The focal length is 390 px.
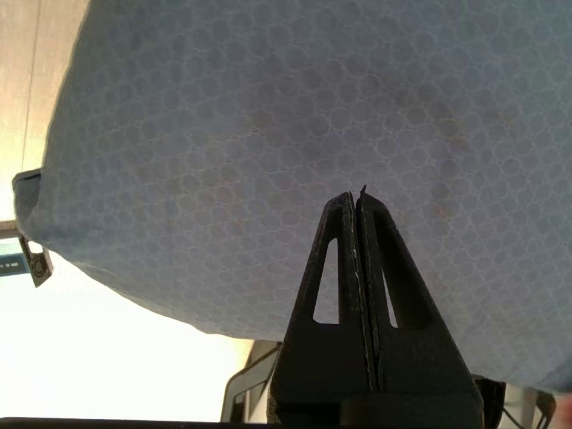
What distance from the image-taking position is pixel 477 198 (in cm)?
12.6

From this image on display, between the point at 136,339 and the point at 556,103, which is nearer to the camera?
the point at 556,103

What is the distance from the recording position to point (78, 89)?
149mm

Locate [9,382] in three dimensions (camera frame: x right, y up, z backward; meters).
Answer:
(-0.516, -0.315, -0.764)

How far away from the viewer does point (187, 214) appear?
5.87 inches

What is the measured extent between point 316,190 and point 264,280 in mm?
47

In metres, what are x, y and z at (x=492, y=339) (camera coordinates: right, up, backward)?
(0.087, -0.053, -0.155)

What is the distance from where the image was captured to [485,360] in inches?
6.48

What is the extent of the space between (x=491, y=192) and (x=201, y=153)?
0.10 meters

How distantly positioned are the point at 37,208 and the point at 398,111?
0.16m

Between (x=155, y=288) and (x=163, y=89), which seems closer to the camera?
(x=163, y=89)

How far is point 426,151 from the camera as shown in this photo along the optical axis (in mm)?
119

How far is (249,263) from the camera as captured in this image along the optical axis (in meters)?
0.15

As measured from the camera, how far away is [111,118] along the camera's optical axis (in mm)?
143

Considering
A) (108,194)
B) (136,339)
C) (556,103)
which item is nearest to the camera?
(556,103)

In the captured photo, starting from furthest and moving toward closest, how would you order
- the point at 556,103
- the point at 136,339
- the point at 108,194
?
the point at 136,339
the point at 108,194
the point at 556,103

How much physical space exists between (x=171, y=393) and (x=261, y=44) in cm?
84.9

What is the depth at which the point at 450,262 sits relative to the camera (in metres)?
0.13

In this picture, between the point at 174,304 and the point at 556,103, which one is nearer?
the point at 556,103

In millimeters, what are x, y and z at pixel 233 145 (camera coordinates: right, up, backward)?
(-17, 23, -133)

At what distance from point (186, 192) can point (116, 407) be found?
0.82m

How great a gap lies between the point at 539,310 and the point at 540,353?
0.093 ft

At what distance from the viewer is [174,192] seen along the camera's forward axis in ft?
0.48
